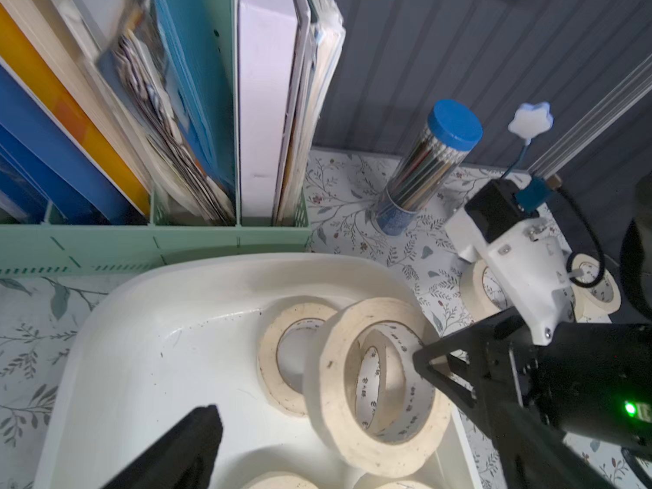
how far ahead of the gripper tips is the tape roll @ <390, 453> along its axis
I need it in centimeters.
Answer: ~6.1 centimeters
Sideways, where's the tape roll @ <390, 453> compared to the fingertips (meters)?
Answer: right 0.026 meters
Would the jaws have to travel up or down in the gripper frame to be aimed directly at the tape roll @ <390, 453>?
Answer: down
